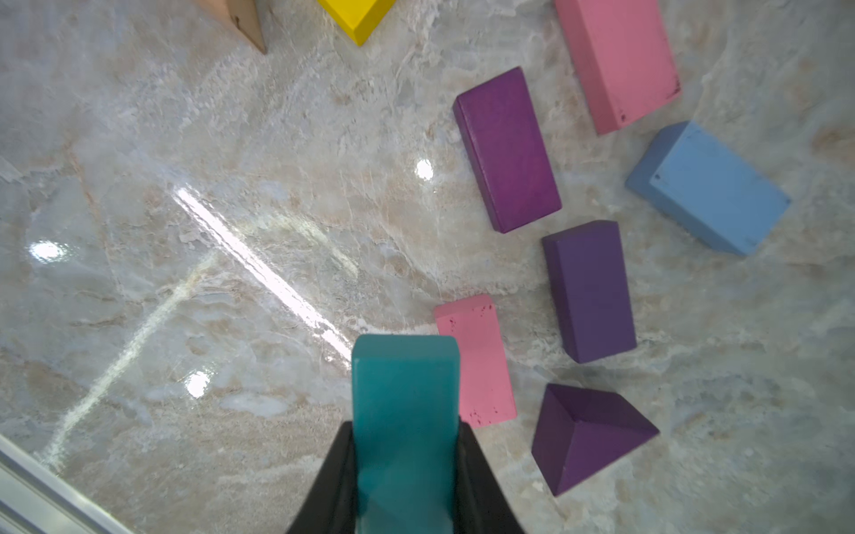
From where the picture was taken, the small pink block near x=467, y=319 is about one hundred forty-seven millimetres away.
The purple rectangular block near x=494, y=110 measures thirty-two millimetres across.
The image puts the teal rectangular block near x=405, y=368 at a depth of eighty millimetres.
